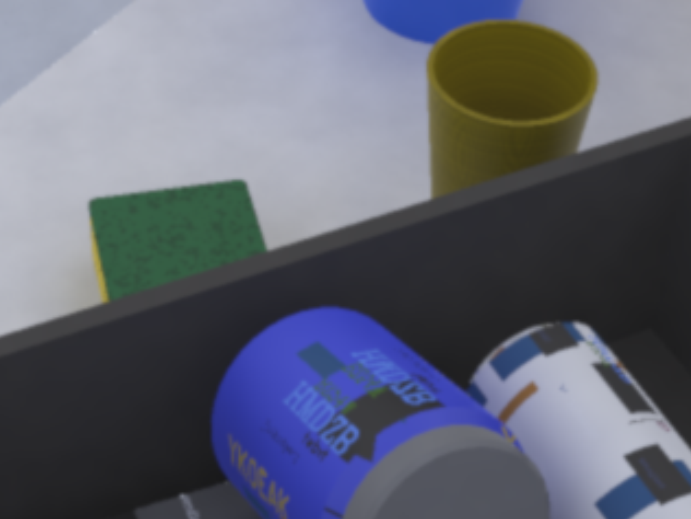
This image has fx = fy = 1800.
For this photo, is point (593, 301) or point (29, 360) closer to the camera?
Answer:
point (29, 360)
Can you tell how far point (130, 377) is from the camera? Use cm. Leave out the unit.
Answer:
68.4
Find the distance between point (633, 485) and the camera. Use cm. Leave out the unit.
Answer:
63.5
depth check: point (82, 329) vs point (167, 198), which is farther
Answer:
point (167, 198)
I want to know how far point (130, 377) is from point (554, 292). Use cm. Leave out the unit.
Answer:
19.9
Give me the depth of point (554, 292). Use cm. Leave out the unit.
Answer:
77.8
